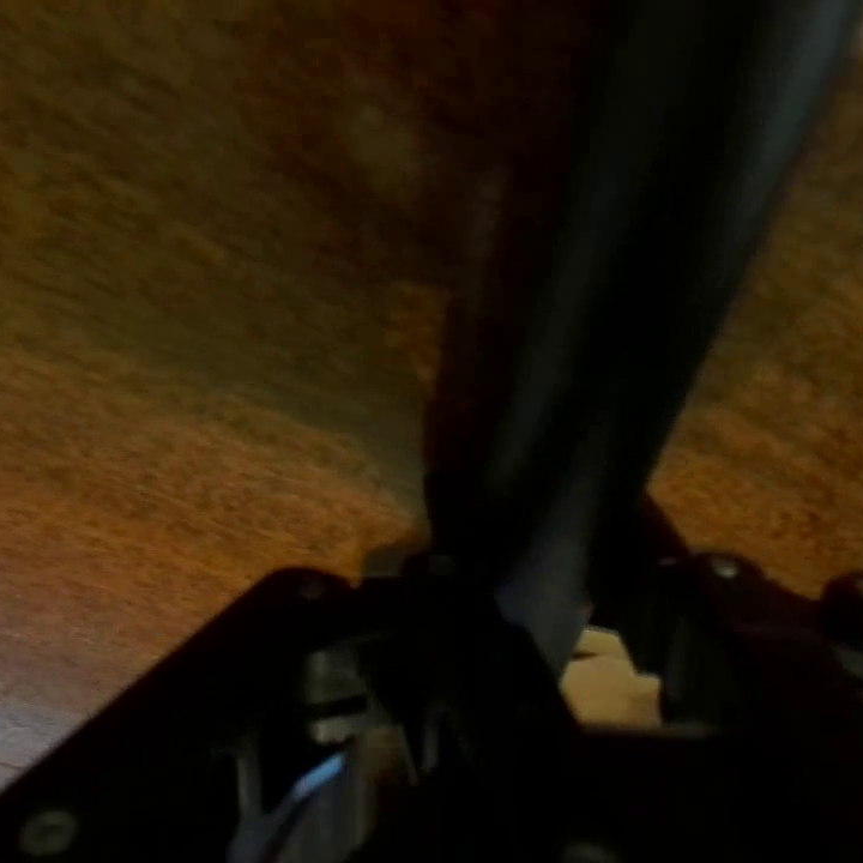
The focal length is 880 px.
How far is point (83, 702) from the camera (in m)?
0.262
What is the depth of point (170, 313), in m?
0.146
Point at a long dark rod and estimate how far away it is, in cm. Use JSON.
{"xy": [719, 67], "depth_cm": 10.1}
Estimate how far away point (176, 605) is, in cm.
21.7
